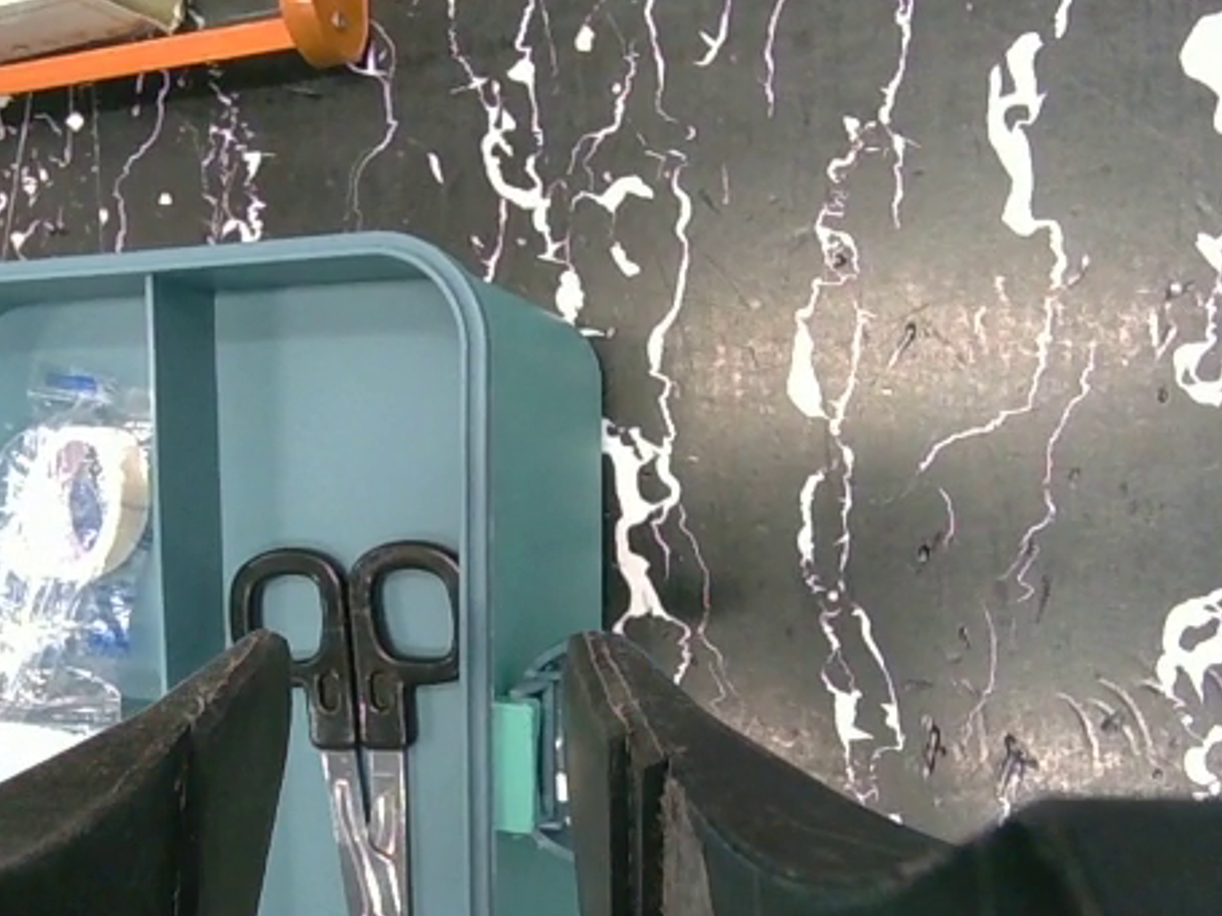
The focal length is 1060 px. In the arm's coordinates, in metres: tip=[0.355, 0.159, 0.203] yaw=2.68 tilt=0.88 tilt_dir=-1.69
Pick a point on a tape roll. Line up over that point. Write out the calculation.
Tape roll: at (84, 500)
Where the gripper would land: (669, 548)
Gap right in the image: about -0.121 m
Gap up in the image: about 0.016 m
Image right, in the arm's axes = (cos(yaw), sin(yaw)) = (cos(2.68), sin(2.68)) = (-0.895, 0.445)
Image up, in the arm's axes = (-sin(yaw), cos(yaw)) = (-0.445, -0.895)
Move = gap right * image right + gap up * image up = -0.121 * (-0.895, 0.445) + 0.016 * (-0.445, -0.895) = (0.101, -0.068) m
Target = tip + move = (0.355, 0.159) + (0.101, -0.068) = (0.456, 0.091) m
Length of the move = sqrt(0.101^2 + (-0.068)^2) = 0.122 m
Already lined up (within 0.02 m)? 0.122 >= 0.02, so no
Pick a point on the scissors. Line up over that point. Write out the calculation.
Scissors: at (358, 683)
Where the gripper would land: (669, 548)
Gap right in the image: about -0.051 m
Gap up in the image: about -0.024 m
Image right, in the arm's axes = (cos(yaw), sin(yaw)) = (cos(2.68), sin(2.68)) = (-0.895, 0.445)
Image up, in the arm's axes = (-sin(yaw), cos(yaw)) = (-0.445, -0.895)
Move = gap right * image right + gap up * image up = -0.051 * (-0.895, 0.445) + (-0.024) * (-0.445, -0.895) = (0.056, -0.001) m
Target = tip + move = (0.355, 0.159) + (0.056, -0.001) = (0.411, 0.158) m
Length of the move = sqrt(0.056^2 + (-0.001)^2) = 0.056 m
Already lined up (within 0.02 m)? 0.056 >= 0.02, so no
